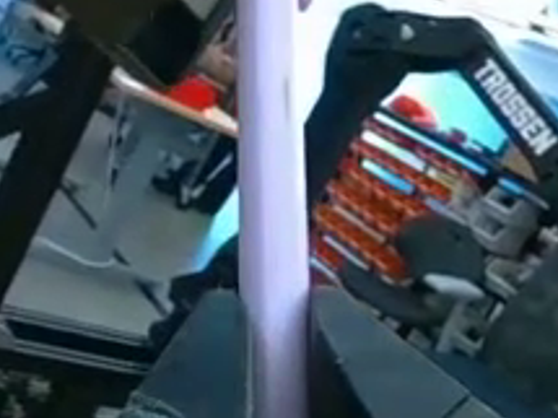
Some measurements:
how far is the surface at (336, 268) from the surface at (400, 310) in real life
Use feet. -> 1.8 feet
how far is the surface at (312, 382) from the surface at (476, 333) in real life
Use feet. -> 11.3 feet
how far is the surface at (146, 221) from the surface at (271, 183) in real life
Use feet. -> 14.1 feet
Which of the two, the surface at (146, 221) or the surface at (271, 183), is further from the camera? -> the surface at (146, 221)
